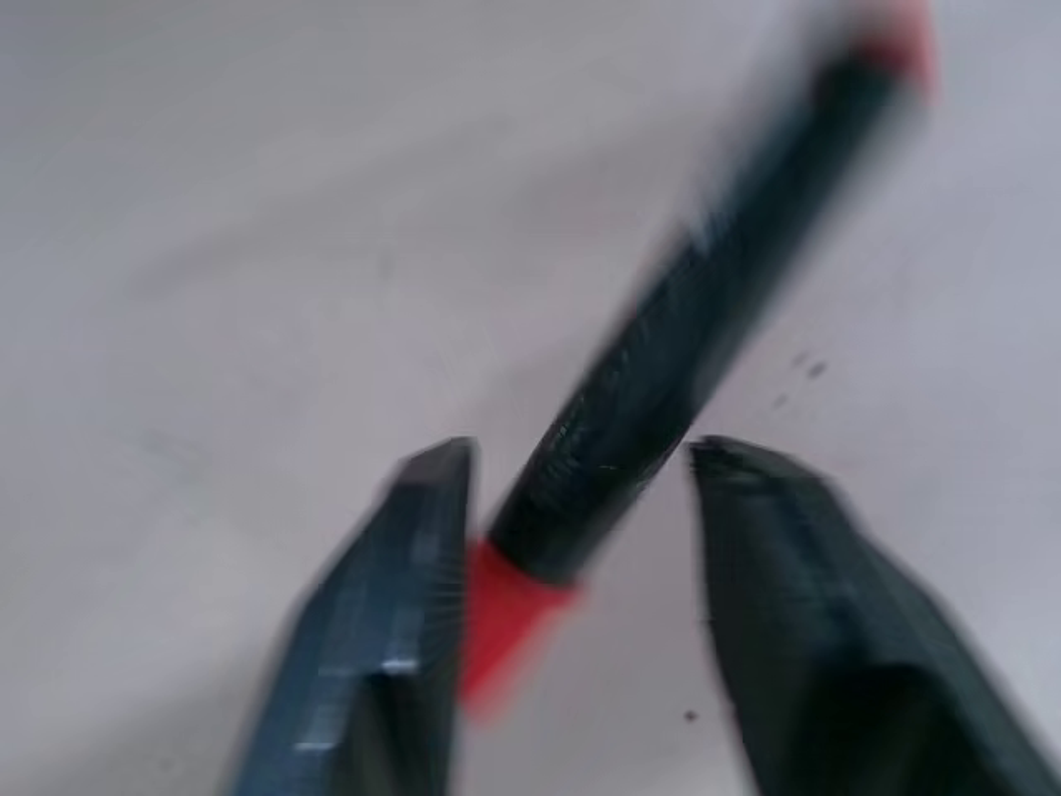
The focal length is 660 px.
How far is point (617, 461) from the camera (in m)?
0.096
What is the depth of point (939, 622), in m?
0.063
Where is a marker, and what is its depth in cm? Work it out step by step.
Position in the image: (665, 382)
Edges: (619, 330), (713, 392)
Size in pixels = sqrt((713 - 619)^2 + (392 - 330)^2) = 113 px
Physical size: about 1.7 cm
Depth = focal length * physical size / size in pixels = 660 * 1.7 / 113 = 9.9 cm
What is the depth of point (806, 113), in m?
0.090
